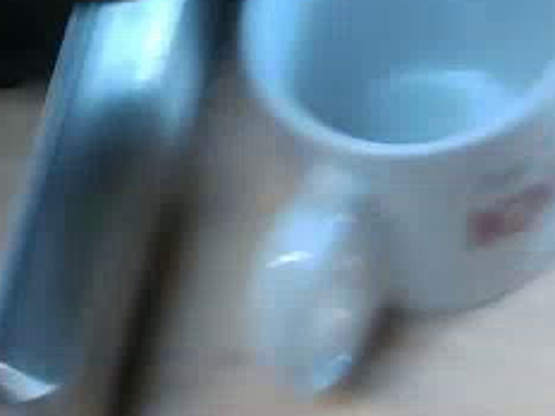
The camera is 0.390 meters above the work surface.
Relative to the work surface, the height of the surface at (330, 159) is 0.088 meters.
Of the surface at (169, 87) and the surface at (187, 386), the surface at (169, 87) is higher.
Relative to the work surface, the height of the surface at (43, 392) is 0.051 meters.
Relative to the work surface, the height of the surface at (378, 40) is 0.043 meters.
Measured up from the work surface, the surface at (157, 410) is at 0.000 meters.
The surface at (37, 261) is 0.056 meters above the work surface.
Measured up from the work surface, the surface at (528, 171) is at 0.068 meters.
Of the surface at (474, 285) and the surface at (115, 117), the surface at (474, 285) is lower.
